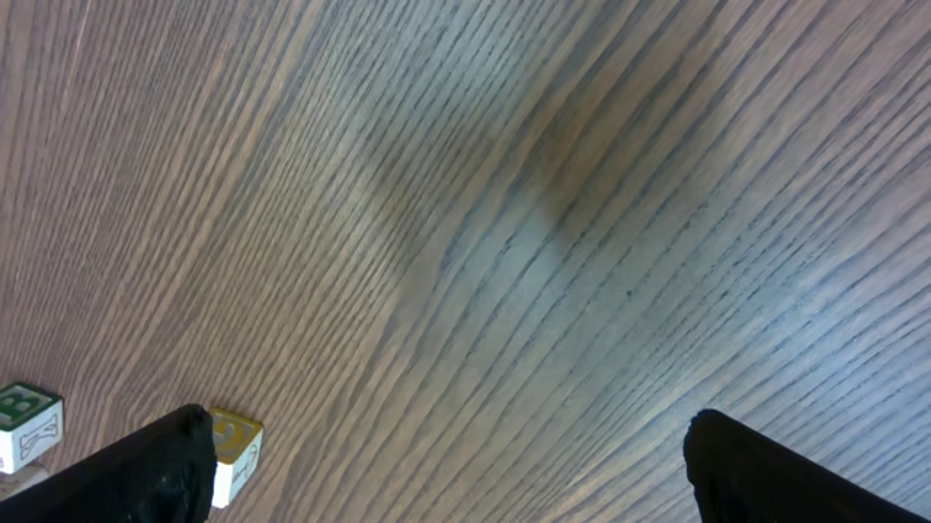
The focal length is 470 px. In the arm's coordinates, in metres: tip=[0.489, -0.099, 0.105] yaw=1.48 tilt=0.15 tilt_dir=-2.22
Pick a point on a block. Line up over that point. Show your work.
Block: at (31, 406)
Spot straight below the gripper: (497, 255)
Gap right in the image ≈ -0.254 m
Gap up in the image ≈ -0.100 m
Image right, in the arm's axes = (cos(yaw), sin(yaw)) = (cos(1.48), sin(1.48)) = (0.091, 0.996)
Image up, in the arm's axes = (-sin(yaw), cos(yaw)) = (-0.996, 0.091)
Move = gap right * image right + gap up * image up = -0.254 * (0.091, 0.996) + (-0.100) * (-0.996, 0.091) = (0.076, -0.262) m
New position = tip + move = (0.489, -0.099) + (0.076, -0.262) = (0.565, -0.361) m
Length of the move = sqrt(0.076^2 + (-0.262)^2) = 0.273 m
Lined up already (within 0.02 m)? 0.273 >= 0.02, so no
